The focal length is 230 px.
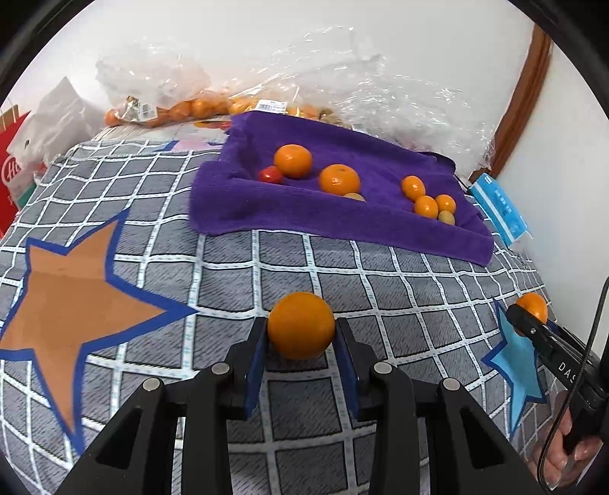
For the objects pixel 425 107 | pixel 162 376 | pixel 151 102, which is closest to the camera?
pixel 162 376

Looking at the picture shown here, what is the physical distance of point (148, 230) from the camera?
0.154m

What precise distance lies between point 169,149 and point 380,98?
13.70 inches

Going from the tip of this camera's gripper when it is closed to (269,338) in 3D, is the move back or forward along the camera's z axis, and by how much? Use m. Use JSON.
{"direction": "back", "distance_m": 0.022}

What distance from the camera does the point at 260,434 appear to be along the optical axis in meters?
0.092

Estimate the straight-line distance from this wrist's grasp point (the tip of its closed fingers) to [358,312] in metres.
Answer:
0.047

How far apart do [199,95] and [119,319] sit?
384 mm

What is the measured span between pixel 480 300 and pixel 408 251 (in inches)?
4.27

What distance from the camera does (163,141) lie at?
24.4 cm

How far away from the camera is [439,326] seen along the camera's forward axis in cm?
16.6

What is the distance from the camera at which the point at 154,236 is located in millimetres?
152

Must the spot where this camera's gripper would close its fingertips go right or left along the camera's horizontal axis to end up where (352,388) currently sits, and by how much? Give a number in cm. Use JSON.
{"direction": "right", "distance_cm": 1.8}

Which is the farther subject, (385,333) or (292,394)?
(385,333)

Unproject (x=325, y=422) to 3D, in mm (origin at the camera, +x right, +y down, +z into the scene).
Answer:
(13, 83, 102)

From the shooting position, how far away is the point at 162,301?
0.124m

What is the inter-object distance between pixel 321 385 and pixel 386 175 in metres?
0.291

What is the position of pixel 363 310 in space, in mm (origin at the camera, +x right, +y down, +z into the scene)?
(45, 32, 159)

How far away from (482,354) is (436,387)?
148 mm

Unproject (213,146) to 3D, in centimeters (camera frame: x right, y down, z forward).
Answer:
(-10.8, -14.7, 25.2)

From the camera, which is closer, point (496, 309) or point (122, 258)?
point (122, 258)

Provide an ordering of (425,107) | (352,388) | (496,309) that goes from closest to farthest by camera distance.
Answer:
(352,388) < (496,309) < (425,107)

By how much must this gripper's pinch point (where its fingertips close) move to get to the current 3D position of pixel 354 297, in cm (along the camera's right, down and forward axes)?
(3.9, -1.1, 3.5)

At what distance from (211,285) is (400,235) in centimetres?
16.6

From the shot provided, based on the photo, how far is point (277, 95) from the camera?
32.6 centimetres

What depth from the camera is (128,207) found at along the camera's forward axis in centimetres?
16.6

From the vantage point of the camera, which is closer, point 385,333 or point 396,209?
point 385,333

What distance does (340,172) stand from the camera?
0.211 m
